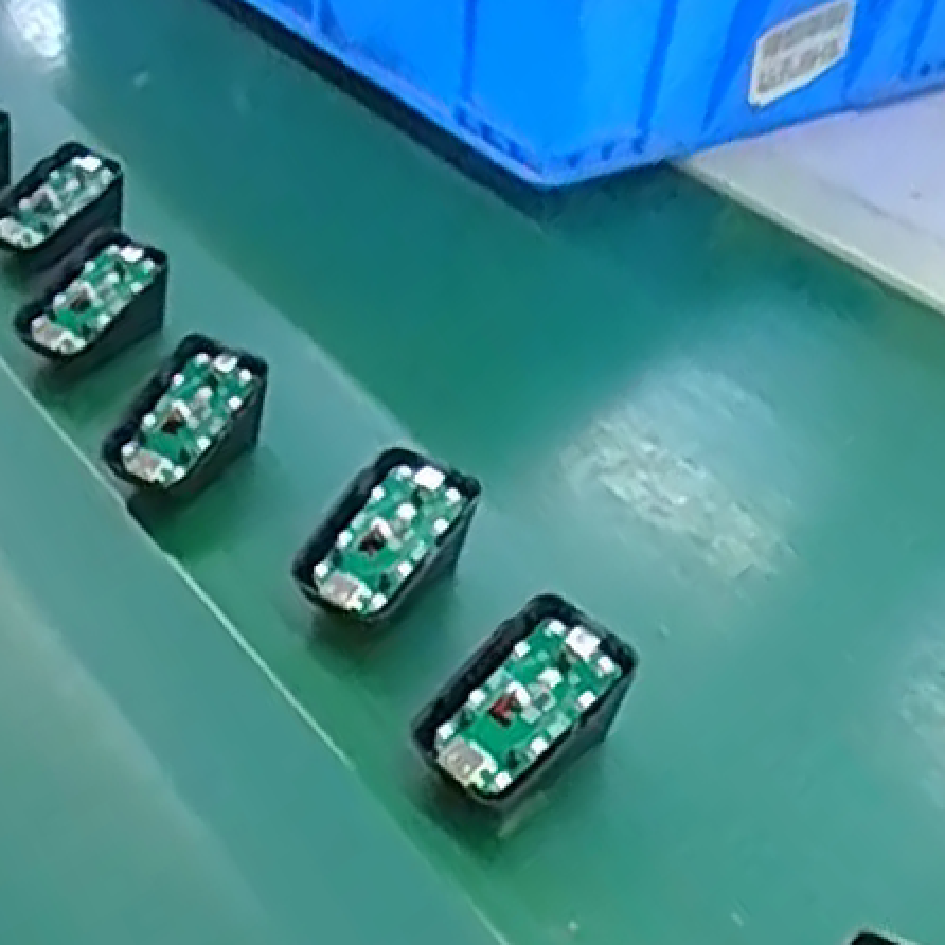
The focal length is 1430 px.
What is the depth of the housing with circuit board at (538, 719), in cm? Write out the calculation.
Edge pixels: (604, 627), (454, 793)
Physical size ~ 7.2 cm
Size in the image = sqrt((604 - 454)**2 + (793 - 627)**2) = 224 px
Distance from the camera = focal length * physical size / size in the image = 1430 * 7.2 / 224 = 46.0 cm
